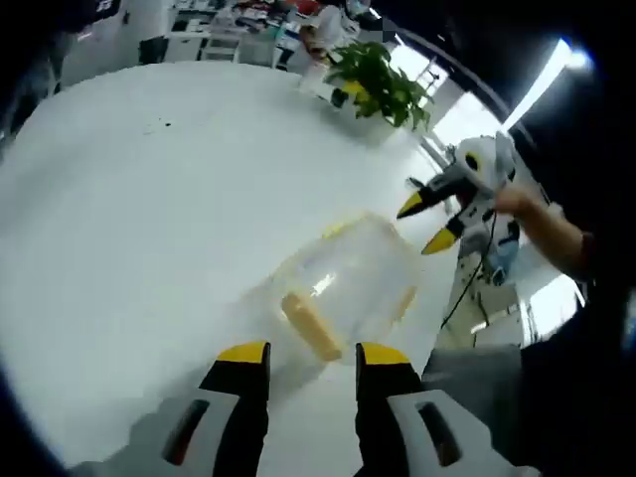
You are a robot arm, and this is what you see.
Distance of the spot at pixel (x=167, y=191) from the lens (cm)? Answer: Approximately 20.9 cm
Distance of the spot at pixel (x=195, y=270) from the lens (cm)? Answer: Approximately 18.6 cm
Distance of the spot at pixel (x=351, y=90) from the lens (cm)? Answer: Approximately 46.6 cm
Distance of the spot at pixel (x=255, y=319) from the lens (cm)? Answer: Approximately 19.4 cm
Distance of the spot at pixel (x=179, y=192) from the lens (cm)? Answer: Approximately 21.8 cm
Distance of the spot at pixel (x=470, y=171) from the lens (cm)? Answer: Approximately 21.8 cm
